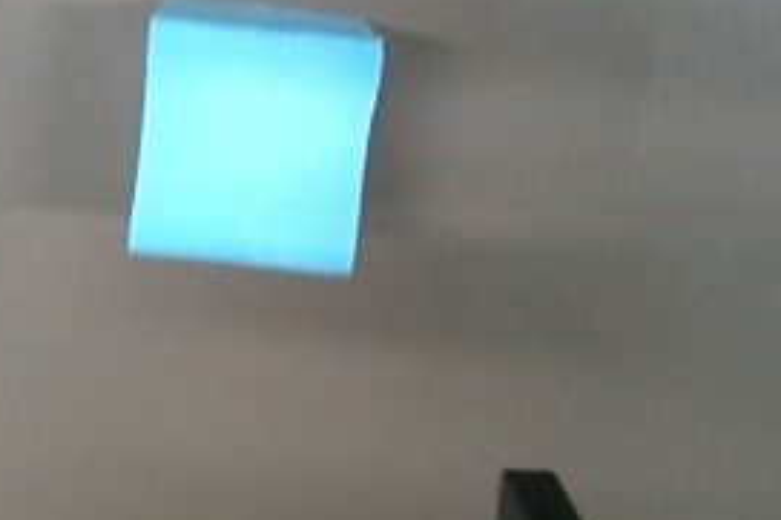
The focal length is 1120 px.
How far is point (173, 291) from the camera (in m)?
0.35
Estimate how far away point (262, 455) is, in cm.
35.9
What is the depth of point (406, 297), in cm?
34.9
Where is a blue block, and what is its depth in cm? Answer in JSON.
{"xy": [262, 93], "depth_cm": 27.8}
